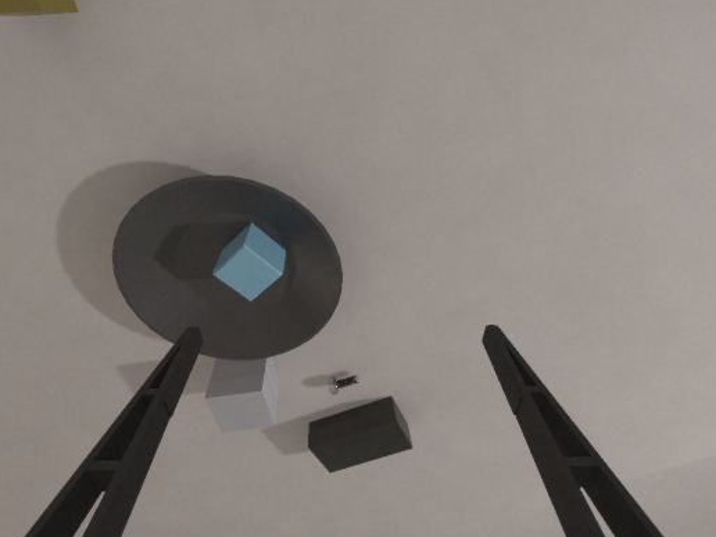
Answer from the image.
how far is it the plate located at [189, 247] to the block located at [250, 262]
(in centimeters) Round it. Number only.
6

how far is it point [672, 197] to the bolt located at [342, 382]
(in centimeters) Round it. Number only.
30

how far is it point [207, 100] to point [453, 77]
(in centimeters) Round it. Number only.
15

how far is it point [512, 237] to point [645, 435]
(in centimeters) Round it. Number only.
35

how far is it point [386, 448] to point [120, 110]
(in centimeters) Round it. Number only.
36

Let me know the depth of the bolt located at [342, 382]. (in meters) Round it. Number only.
0.35

